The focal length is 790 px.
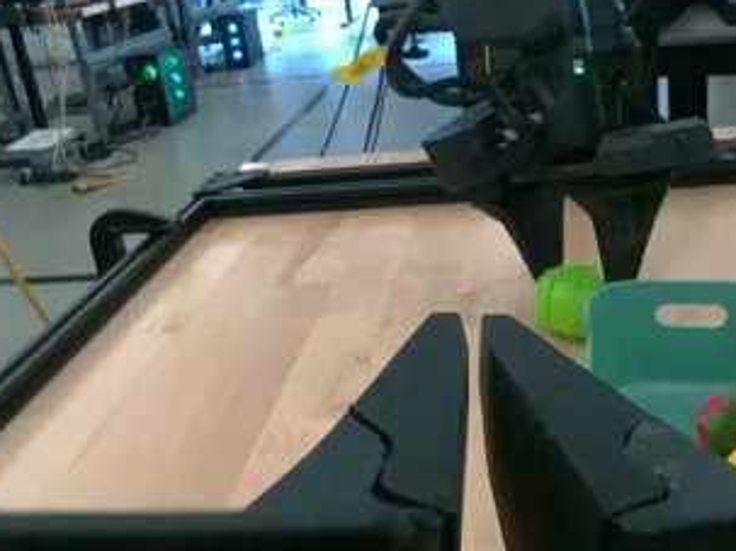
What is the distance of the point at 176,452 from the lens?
0.420m

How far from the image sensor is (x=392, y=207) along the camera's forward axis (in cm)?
70.7

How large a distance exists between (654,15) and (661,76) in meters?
0.080

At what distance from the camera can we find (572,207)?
25.44 inches

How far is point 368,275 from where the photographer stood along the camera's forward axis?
58.4cm

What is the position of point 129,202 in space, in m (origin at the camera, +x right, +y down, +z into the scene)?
(-0.943, -0.295, 3.165)

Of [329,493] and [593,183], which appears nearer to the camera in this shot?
[329,493]

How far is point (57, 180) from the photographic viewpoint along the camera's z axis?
3850mm

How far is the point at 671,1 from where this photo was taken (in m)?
1.017

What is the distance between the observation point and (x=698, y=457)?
0.066 meters

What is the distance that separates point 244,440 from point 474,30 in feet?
0.786

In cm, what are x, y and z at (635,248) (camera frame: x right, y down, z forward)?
(14.7, -1.5, 42.5)

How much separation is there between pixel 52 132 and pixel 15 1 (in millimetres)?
638

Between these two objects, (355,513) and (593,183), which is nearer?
(355,513)

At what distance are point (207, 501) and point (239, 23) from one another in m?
4.870

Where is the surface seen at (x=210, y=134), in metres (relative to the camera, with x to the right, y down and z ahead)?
(-0.788, -0.712, 3.953)

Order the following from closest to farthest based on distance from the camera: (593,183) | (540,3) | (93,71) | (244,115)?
(540,3)
(593,183)
(93,71)
(244,115)

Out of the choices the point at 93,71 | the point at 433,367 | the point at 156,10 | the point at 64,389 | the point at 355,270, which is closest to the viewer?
the point at 433,367

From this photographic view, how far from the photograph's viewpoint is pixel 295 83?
4.756 meters

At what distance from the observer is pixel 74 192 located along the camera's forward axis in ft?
12.019

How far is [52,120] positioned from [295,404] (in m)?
4.217

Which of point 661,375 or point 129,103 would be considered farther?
point 129,103

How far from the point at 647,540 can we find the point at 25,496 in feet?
1.340
